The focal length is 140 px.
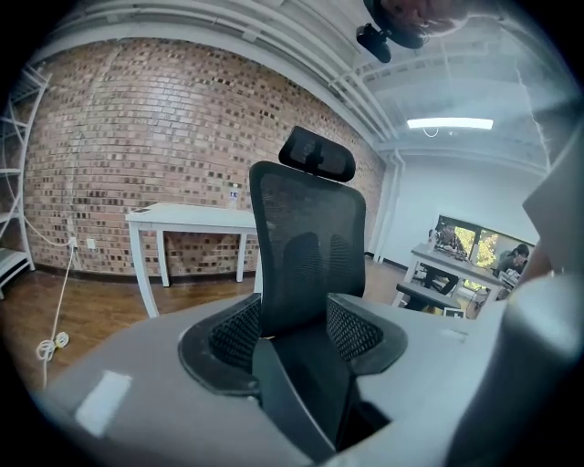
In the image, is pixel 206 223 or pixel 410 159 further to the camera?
pixel 410 159

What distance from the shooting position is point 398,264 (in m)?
2.468

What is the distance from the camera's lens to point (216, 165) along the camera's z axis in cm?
102.8

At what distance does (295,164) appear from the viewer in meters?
0.490

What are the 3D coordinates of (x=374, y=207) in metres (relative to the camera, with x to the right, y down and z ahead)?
(1.871, -0.513, 2.872)

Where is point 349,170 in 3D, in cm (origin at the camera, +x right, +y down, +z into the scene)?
(24.4, -26.0, 54.8)

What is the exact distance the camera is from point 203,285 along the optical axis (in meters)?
1.153

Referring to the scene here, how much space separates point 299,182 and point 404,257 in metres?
3.085

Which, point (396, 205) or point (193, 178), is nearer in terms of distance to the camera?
point (193, 178)

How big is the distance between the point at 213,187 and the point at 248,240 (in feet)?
1.988

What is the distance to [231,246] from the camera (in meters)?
1.286

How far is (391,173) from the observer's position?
274.9 cm

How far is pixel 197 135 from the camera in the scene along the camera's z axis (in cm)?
86.1

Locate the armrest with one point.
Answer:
[234, 372]

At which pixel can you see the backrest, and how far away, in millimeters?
(306, 246), 426 millimeters

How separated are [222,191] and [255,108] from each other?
2.850 ft

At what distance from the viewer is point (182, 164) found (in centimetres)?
86.5

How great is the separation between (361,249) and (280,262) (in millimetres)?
355
